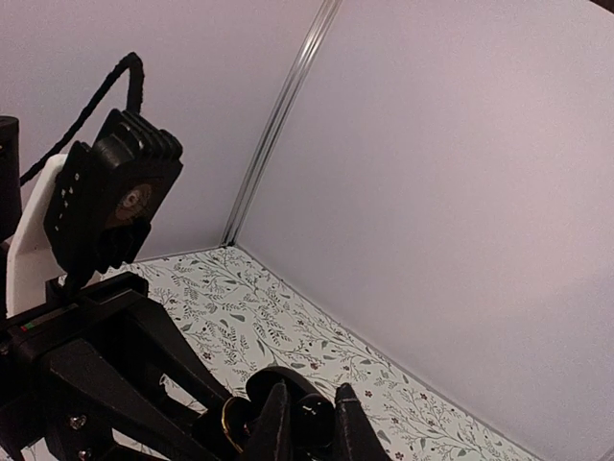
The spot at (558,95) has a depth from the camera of 48.0 centimeters.
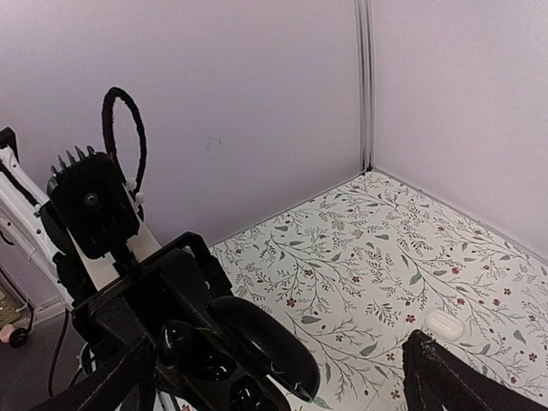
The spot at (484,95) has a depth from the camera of 47.0 centimeters.
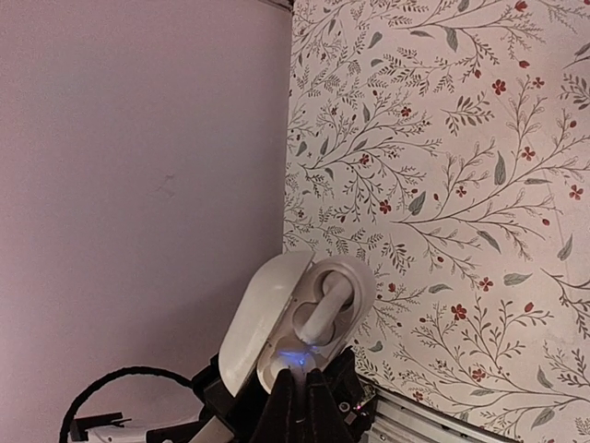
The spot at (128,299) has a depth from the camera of 48.1 centimeters.
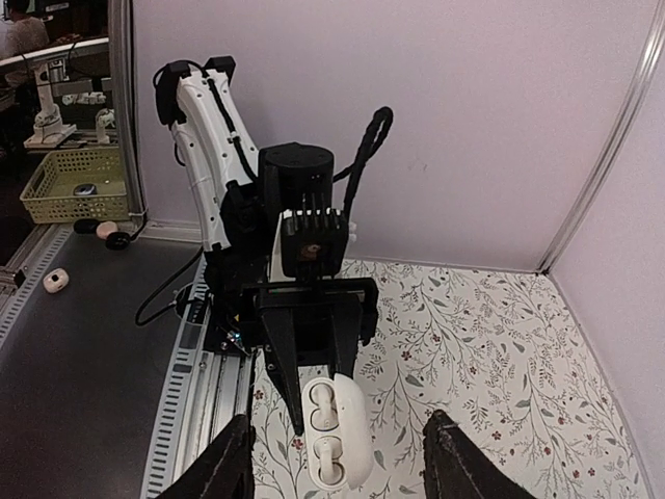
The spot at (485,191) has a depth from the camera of 71.8 centimeters.
